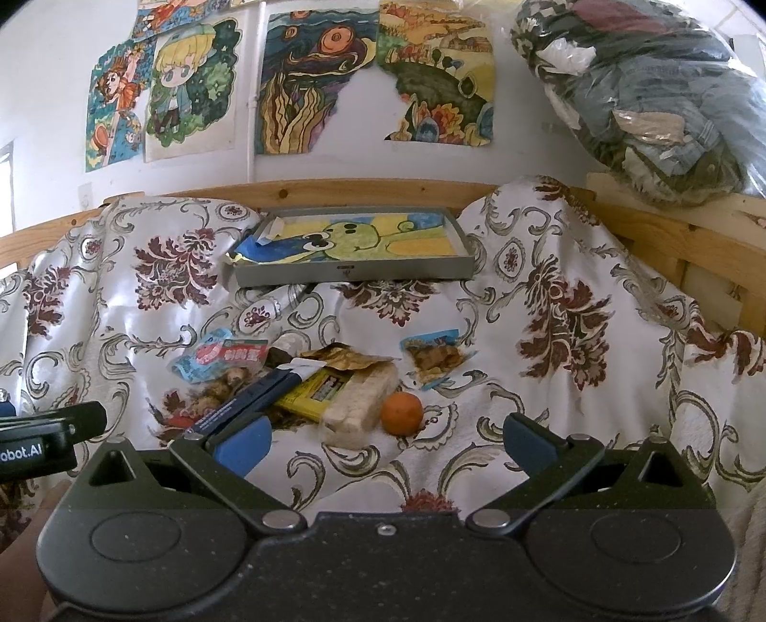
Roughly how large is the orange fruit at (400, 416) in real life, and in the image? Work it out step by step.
Physical span ≈ 3.8 cm
Opposite edges: (397, 436), (406, 392)
Span in the image = √((406 − 397)² + (436 − 392)²) = 45 px
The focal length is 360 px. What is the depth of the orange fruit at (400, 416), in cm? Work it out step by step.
Distance = focal length × physical span ÷ span in the image = 360 × 3.8 ÷ 45 = 30.4 cm
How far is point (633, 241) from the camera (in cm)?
50.6
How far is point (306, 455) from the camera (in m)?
0.253
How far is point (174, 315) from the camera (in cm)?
43.1
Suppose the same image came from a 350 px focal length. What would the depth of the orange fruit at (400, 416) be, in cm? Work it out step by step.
Distance = focal length × physical span ÷ span in the image = 350 × 3.8 ÷ 45 = 29.6 cm
